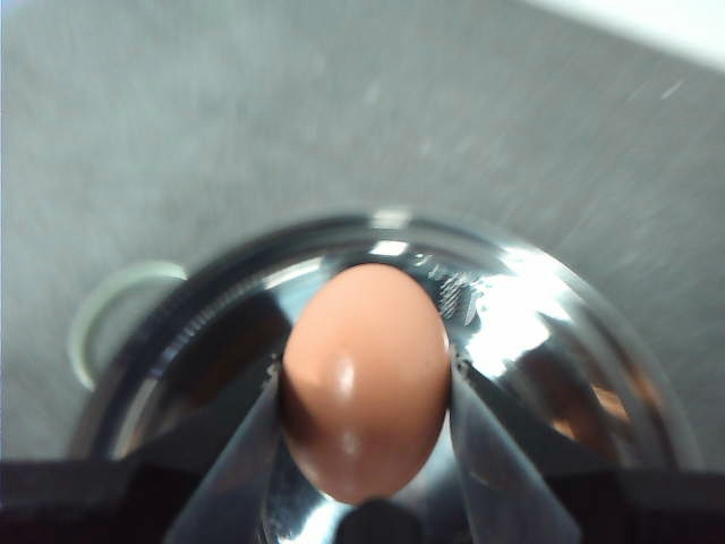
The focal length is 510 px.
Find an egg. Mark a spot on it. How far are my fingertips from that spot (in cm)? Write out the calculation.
Where the fingertips would meet: pixel (371, 368), depth ≈ 13.4 cm
Egg: pixel (366, 367), depth ≈ 11.1 cm
Forward = object depth - fingertip depth = 11.1 - 13.4 = -2.3 cm
Right of the fingertips ≈ -0.1 cm
Down from the fingertips ≈ -0.5 cm
Distance = √(forward² + right² + down²) = √((-2.3)² + (-0.1)² + (-0.5)²) = 2.4 cm
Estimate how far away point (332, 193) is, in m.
0.410
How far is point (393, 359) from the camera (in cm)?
11.3
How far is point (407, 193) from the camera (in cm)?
40.5
